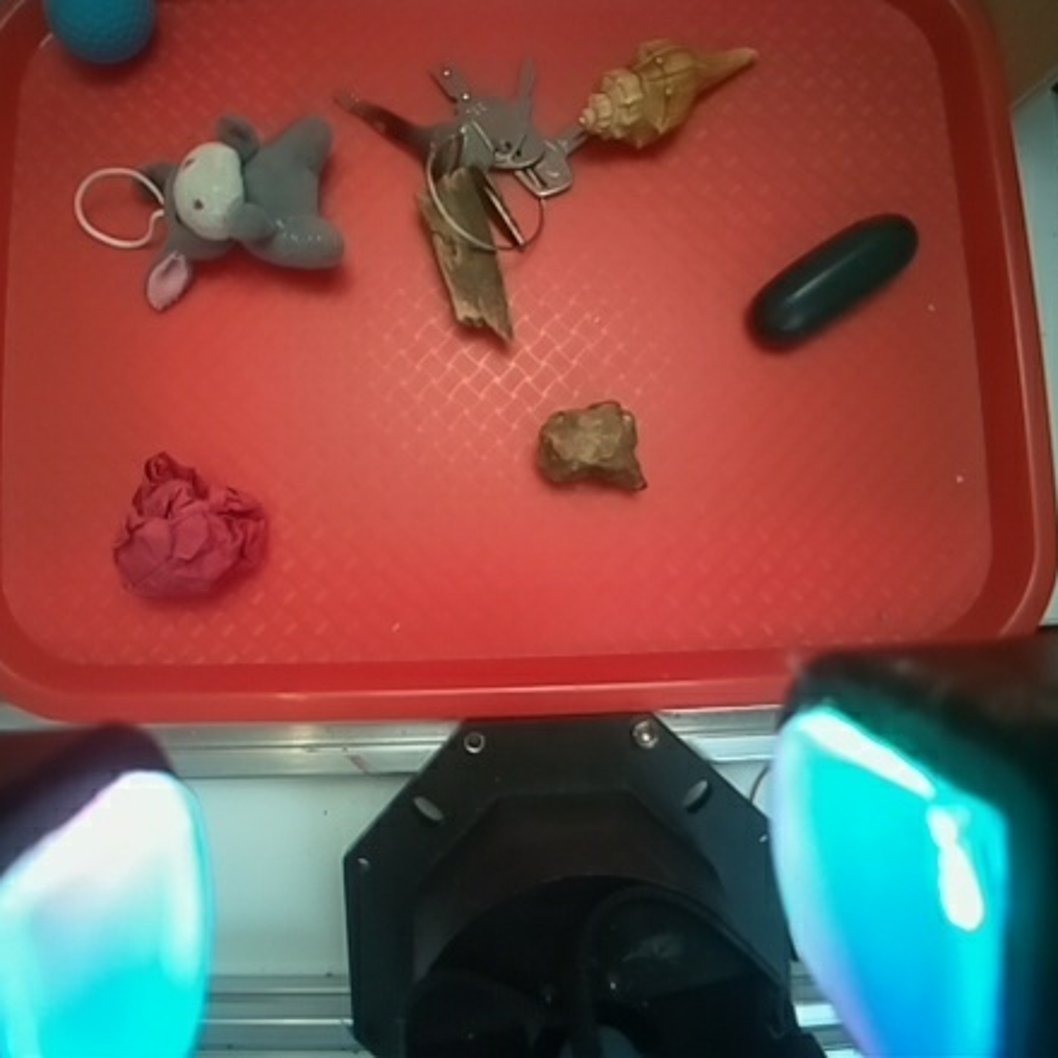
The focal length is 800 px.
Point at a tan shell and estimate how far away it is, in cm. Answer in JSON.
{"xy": [664, 82], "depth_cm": 31.1}
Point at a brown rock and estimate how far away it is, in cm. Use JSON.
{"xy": [590, 446], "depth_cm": 29.7}
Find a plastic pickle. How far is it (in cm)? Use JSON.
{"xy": [833, 280], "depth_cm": 30.5}
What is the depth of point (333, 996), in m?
0.298
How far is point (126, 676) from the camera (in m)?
0.298
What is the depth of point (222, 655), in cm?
30.5
